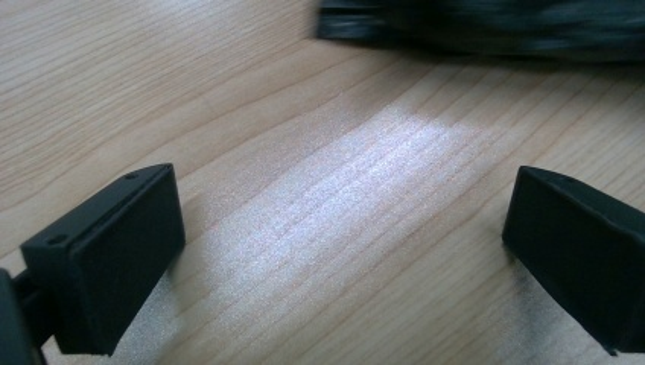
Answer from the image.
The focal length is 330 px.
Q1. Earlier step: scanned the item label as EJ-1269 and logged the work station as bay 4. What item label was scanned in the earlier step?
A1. EJ-1269

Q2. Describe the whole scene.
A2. A gripper with two black fingers spread apart is seen close to a light wood-grain surface. A bright patch of reflected light lies between the fingers. A dark, slightly shiny, blurry object is partly in view at the top right.

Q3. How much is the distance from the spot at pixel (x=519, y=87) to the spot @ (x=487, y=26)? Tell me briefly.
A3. It's about 27 millimeters.

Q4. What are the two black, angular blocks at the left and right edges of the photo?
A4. The gripper's fingers

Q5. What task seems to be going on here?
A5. The open gripper is over or near a surface, but the exact task isn't clear from this view.

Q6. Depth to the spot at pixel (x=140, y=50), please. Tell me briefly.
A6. Maybe 121 millimeters.

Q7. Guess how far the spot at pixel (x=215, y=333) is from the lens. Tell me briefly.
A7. Somewhere near 85 millimeters.

